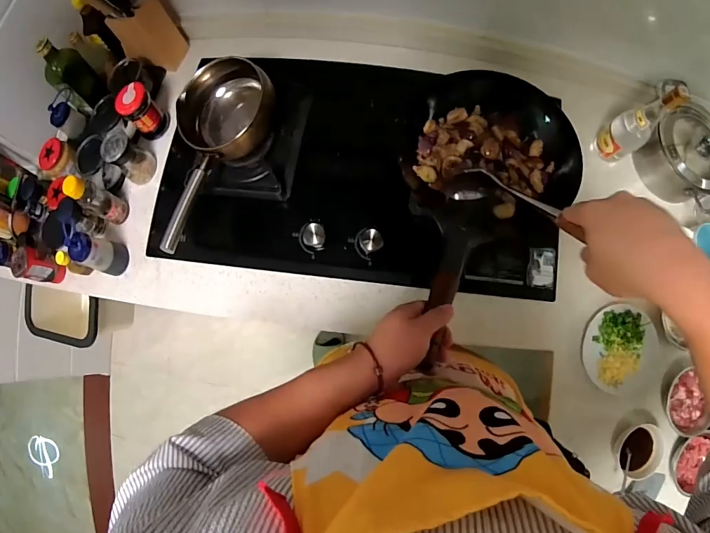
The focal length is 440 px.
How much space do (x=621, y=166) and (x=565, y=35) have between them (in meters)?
0.32

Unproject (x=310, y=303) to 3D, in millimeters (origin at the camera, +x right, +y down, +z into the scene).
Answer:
(-80, 63, 759)

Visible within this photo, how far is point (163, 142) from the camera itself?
81.6 centimetres

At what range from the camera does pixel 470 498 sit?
0.20 metres

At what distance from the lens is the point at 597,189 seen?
0.80 meters

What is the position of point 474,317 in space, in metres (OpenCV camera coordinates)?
(0.227, 0.098, 0.807)

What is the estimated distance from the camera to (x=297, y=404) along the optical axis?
413 millimetres

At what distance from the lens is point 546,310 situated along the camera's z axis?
75.3cm

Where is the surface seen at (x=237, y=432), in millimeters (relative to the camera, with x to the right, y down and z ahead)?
(-125, 160, 401)

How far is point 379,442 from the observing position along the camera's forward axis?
33.0cm

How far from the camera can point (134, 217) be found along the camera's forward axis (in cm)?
81.0

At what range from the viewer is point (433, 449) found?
297 millimetres

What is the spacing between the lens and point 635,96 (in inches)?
31.03

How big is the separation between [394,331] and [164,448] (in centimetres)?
27.1
